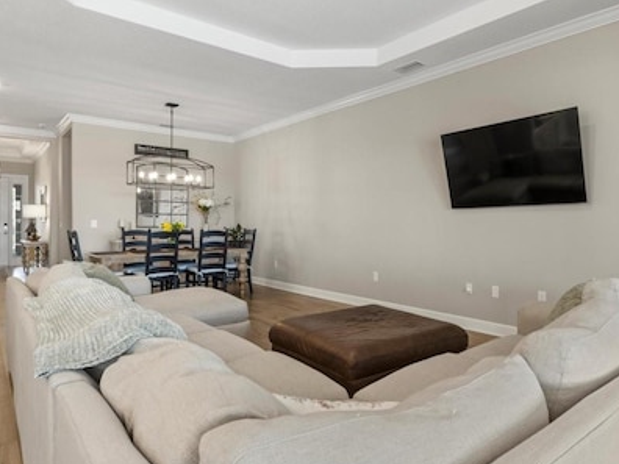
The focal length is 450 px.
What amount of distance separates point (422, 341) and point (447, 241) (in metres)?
2.24

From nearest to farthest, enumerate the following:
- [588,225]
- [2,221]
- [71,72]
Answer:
[588,225], [71,72], [2,221]

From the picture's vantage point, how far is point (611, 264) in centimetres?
327

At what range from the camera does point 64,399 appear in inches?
42.5

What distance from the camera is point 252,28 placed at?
4.26 metres

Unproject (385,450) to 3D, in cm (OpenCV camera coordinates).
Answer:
(12, 33, 67)

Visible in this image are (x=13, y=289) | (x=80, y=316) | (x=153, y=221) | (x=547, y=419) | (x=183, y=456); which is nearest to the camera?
(x=183, y=456)

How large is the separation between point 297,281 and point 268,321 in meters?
1.98

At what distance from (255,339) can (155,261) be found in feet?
6.95

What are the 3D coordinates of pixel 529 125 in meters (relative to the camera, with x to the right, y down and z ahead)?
(1.89, -0.91, 3.67)

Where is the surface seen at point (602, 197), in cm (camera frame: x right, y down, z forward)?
(233, -27, 333)

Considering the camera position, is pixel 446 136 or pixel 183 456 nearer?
pixel 183 456

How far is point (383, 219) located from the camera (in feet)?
17.6

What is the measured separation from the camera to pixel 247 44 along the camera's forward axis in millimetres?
4459

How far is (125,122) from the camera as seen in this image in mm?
7538

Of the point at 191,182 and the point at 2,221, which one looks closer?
the point at 191,182

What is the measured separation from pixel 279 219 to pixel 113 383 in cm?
629

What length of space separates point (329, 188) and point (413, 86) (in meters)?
1.88

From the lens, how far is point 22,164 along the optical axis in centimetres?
1186

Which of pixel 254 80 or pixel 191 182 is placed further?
pixel 191 182

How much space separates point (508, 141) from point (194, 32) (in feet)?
9.71

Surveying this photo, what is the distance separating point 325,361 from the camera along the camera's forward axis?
246 cm

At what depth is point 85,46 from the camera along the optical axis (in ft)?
14.4
